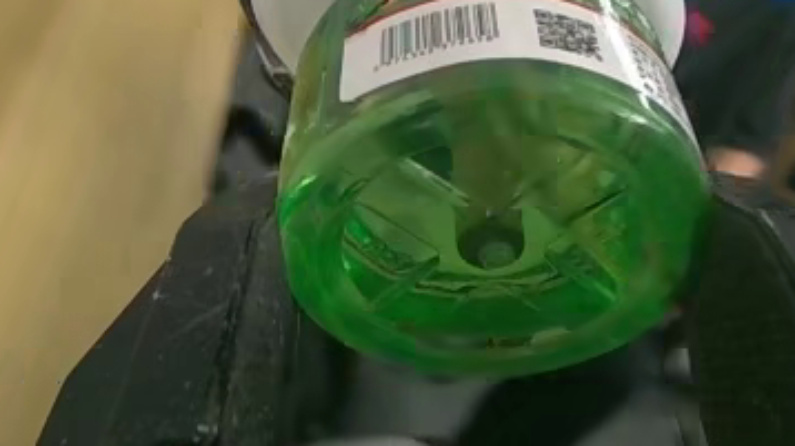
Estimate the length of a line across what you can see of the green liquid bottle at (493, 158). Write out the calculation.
True size ≈ 3.9 cm
Endpoints: (283, 158), (700, 158)
Size in pixels = 700 - 283 = 417 px
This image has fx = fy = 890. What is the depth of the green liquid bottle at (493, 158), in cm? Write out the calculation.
Depth = focal length * true size / size in pixels = 890 * 3.9 / 417 = 8.3 cm
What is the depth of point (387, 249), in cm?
8.7
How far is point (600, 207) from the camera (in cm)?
8.4
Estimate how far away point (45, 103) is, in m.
0.434
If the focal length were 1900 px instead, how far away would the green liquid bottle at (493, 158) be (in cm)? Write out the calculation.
Depth = focal length * true size / size in pixels = 1900 * 3.9 / 417 = 17.8 cm
